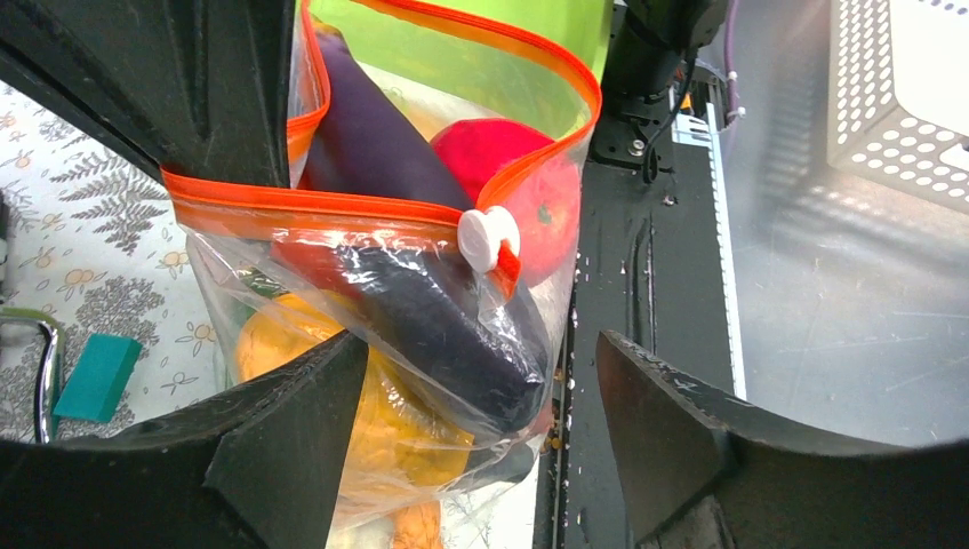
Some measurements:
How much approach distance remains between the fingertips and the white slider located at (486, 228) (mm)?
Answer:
7 mm.
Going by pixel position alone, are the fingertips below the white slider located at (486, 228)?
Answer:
Yes.
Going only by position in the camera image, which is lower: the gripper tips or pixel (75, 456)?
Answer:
Pixel (75, 456).
